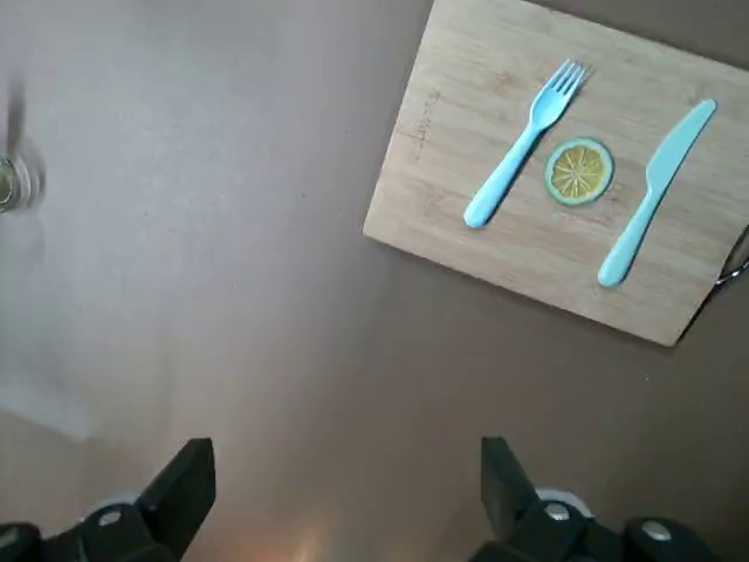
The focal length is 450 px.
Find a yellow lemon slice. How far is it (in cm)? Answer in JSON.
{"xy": [581, 164], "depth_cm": 41.0}
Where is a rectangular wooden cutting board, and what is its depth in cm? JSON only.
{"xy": [487, 55], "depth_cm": 39.9}
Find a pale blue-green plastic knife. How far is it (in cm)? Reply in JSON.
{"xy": [670, 155], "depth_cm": 39.5}
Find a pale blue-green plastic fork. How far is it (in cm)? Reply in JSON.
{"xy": [555, 96], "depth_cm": 39.6}
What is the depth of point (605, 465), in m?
0.519
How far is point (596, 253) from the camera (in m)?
0.435
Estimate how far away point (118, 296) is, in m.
0.581
